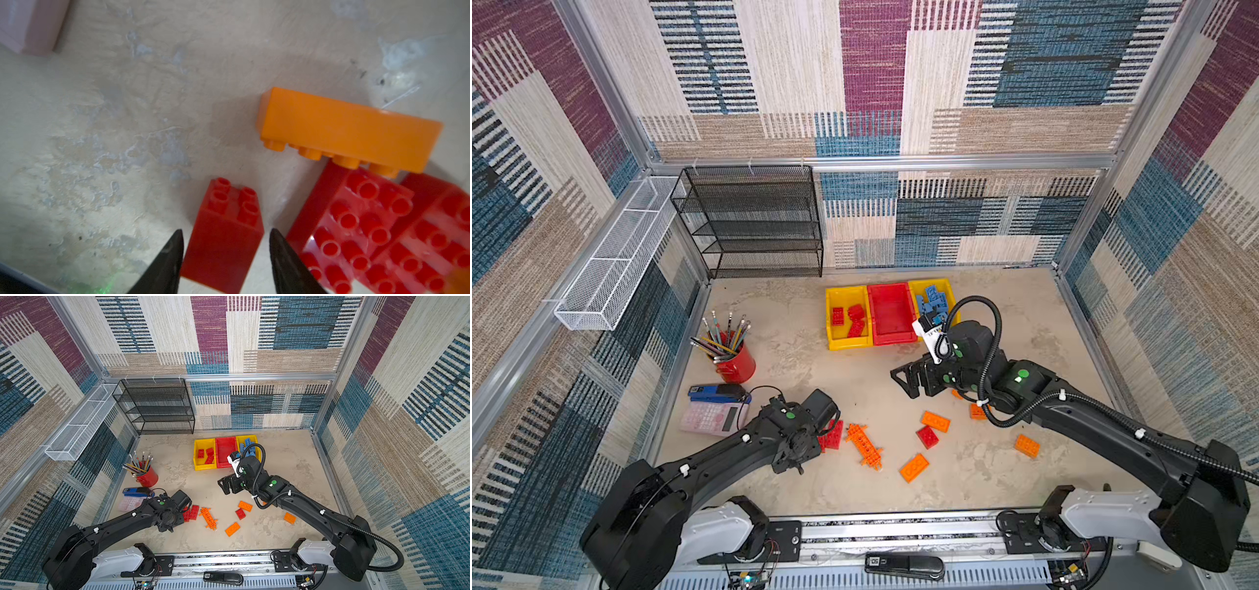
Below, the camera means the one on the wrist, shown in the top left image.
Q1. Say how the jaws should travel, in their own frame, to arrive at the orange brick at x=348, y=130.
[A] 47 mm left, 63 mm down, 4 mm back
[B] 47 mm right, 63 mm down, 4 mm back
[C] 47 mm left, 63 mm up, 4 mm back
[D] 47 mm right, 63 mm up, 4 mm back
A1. [D]

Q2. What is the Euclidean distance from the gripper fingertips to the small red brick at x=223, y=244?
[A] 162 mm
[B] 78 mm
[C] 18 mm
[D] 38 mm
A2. [C]

